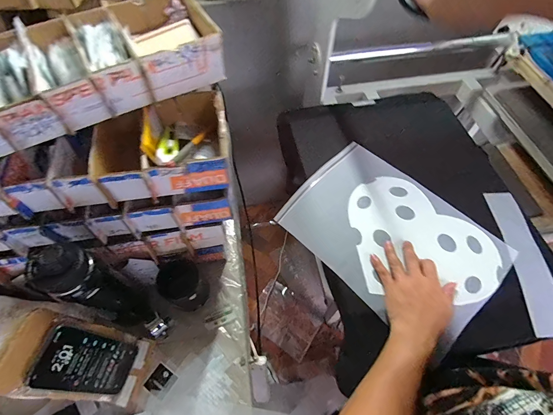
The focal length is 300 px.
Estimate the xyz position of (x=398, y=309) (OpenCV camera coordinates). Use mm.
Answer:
(196, 165, 478)

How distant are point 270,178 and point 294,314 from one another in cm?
72.7

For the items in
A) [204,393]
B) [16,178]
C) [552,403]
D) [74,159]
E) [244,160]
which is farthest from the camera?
[244,160]

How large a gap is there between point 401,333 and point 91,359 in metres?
0.478

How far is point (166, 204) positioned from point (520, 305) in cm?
63.9

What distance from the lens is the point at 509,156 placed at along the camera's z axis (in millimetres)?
813

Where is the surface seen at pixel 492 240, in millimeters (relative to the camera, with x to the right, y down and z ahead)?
(417, 64, 571)

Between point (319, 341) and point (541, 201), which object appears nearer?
point (541, 201)

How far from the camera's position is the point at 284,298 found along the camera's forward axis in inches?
57.08

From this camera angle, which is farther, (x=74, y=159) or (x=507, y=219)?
(x=507, y=219)

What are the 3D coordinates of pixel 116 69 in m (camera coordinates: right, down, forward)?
(-0.222, -0.191, 0.411)

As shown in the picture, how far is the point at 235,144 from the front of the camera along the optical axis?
59.65 inches

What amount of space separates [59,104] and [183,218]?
0.240m

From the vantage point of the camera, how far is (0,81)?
16.12 inches

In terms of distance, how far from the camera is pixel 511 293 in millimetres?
532

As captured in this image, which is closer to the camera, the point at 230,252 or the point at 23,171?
the point at 23,171

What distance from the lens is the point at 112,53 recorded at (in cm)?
43.7

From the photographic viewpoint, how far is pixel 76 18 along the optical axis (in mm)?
465

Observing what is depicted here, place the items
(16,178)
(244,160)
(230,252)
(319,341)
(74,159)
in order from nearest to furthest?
(16,178) → (74,159) → (230,252) → (319,341) → (244,160)

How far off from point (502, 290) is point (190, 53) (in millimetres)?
666

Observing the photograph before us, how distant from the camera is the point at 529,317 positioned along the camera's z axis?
0.514 m

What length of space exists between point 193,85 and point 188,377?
538mm

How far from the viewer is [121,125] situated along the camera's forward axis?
0.496m
